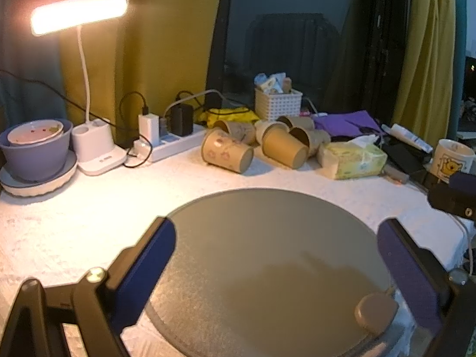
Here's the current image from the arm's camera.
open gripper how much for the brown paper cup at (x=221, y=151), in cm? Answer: Just about 5.8 centimeters.
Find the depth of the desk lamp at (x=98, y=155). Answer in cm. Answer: 45.3 centimeters or so.
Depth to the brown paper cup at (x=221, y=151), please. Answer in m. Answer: It's about 0.489 meters away.
